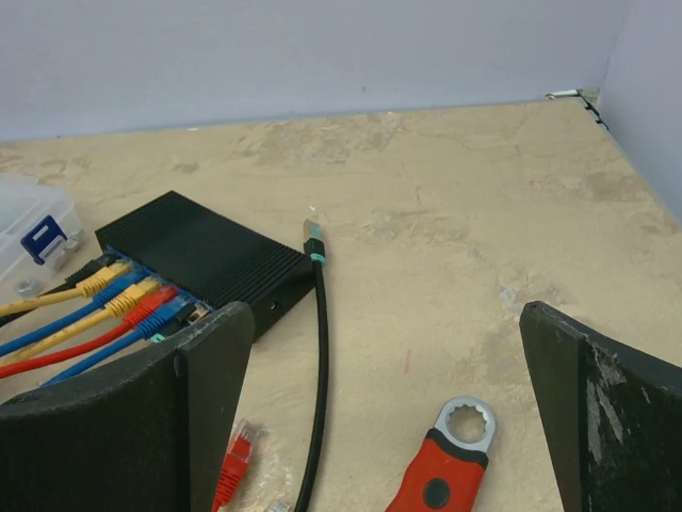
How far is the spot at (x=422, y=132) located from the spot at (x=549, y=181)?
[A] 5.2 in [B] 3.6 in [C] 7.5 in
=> [A] 5.2 in
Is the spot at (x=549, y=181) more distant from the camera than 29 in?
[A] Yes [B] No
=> [B] No
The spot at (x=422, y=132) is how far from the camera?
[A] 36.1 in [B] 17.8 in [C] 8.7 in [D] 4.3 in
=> [B] 17.8 in
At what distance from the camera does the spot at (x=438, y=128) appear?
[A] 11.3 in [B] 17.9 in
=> [B] 17.9 in
